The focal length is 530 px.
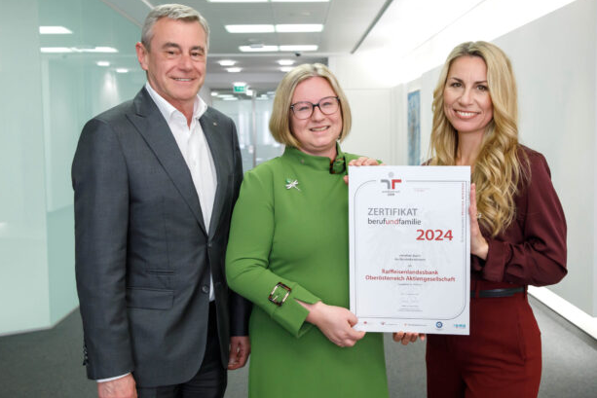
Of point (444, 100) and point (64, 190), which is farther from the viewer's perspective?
point (64, 190)

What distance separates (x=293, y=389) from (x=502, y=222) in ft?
2.62

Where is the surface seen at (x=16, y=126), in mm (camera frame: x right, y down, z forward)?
(-2374, -605, 4518)

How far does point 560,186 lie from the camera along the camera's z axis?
4549 mm

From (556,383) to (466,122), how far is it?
263 centimetres

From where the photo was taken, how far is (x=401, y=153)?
477 inches

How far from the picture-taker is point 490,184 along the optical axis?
1.62 meters

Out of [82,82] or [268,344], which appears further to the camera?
[82,82]

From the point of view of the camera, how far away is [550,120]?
475cm

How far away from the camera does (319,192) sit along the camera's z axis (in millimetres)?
1622

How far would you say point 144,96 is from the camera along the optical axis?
1760 mm

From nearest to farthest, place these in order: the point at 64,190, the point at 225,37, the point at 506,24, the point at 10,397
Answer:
the point at 10,397, the point at 64,190, the point at 506,24, the point at 225,37

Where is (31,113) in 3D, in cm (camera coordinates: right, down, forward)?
(-227, -73, 458)

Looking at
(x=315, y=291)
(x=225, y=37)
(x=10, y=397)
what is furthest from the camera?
(x=225, y=37)

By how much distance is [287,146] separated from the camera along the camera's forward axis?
170 centimetres

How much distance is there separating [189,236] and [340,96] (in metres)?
0.65

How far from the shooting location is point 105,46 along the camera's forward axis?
20.5ft

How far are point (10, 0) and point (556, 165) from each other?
190 inches

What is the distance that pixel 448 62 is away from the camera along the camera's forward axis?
1753 mm

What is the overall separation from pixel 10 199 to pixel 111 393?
3.54 meters

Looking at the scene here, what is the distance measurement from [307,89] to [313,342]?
76 centimetres

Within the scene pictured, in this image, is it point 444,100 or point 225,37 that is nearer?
point 444,100

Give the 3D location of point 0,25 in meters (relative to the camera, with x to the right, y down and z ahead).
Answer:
(-2.45, -1.42, 4.42)
